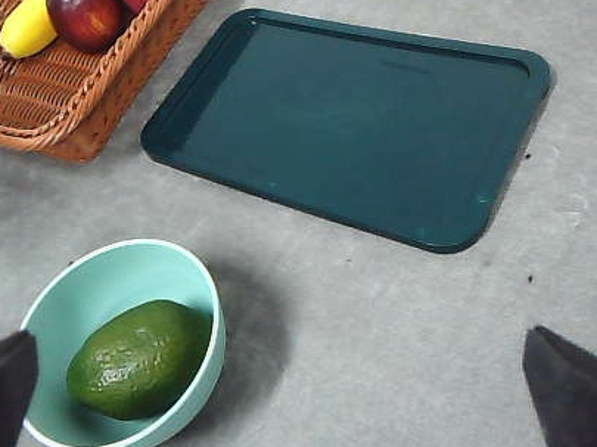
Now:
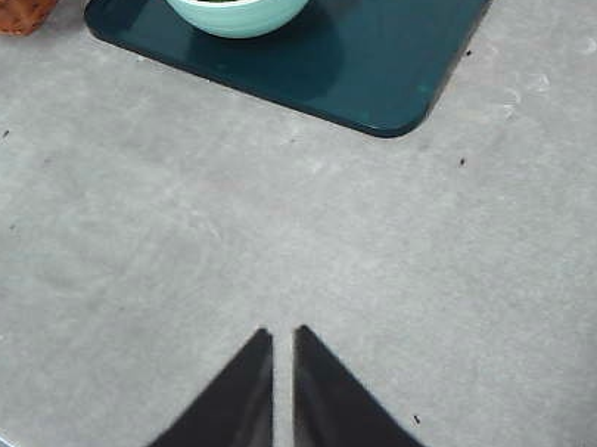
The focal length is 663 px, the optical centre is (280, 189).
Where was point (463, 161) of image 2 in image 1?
[531, 278]
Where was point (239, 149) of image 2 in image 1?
[294, 272]
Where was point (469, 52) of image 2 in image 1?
[528, 155]
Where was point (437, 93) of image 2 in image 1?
[496, 202]
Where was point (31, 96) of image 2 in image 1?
[93, 224]
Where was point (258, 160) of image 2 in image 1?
[314, 283]
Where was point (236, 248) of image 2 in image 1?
[296, 383]
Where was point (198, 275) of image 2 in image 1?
[258, 413]
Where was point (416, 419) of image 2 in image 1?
out of view
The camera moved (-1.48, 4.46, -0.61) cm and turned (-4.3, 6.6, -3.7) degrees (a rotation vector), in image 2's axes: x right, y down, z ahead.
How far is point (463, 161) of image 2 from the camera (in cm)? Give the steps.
In image 1: (531, 278)
Lens distortion: small
Without the rotation = (531, 278) rotated by (4.3, -6.6, 3.7) degrees = (441, 238)
Parallax in y = 238 − 161 = 77 px
Pixels from centre = 238 − 189 = 49 px
Depth = (focal length × move down − pixels from centre × move ahead) / parallax = (663 × 4.46 − 49 × (-0.61)) / 77 = (2956.98 − (-29.89)) / 77 = 2986.87 / 77 = 38.8 cm
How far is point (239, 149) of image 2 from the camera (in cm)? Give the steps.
In image 1: (294, 272)
Lens distortion: small
Without the rotation = (294, 272) rotated by (4.3, -6.6, 3.7) degrees = (214, 220)
Parallax in y = 220 − 149 = 71 px
Pixels from centre = 220 − 189 = 31 px
Depth = (focal length × move down − pixels from centre × move ahead) / parallax = (663 × 4.46 − 31 × (-0.61)) / 71 = (2956.98 − (-18.91)) / 71 = 2975.89 / 71 = 41.9 cm
